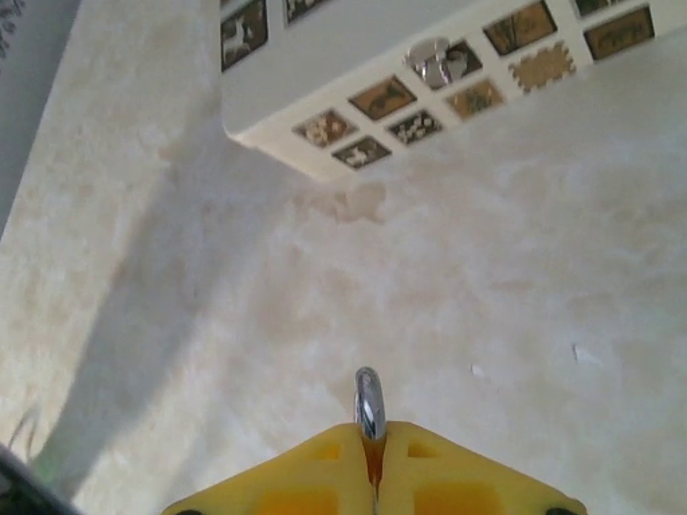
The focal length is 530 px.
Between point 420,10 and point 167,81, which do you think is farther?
point 167,81

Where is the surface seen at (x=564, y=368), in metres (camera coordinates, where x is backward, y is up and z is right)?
(-0.241, -0.052, 0.103)

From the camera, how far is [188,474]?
0.367 m

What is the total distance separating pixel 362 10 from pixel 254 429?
0.256 m

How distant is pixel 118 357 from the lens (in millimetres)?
447

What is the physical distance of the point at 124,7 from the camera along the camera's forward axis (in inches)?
23.64

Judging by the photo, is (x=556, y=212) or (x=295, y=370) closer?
(x=556, y=212)

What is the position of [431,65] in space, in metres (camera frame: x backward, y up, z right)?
(-0.248, 0.091, 0.042)

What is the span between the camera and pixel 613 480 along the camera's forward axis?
219mm

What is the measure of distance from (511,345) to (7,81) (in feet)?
2.388

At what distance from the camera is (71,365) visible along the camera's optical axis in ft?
1.595

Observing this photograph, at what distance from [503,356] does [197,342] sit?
231 millimetres

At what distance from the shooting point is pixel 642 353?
0.224m

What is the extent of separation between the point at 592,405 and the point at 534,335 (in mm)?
40

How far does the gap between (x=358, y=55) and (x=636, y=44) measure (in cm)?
13.8

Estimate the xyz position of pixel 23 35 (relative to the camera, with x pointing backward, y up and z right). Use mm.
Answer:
(-698, 290, -418)

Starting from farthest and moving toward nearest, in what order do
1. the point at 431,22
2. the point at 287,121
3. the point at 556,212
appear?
1. the point at 287,121
2. the point at 556,212
3. the point at 431,22

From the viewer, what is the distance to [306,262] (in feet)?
1.147

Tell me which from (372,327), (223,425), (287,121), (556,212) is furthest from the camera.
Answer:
(223,425)

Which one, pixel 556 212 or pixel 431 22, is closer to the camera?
pixel 431 22

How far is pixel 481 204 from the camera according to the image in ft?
0.936

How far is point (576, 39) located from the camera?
0.800ft

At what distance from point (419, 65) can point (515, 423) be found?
0.176m
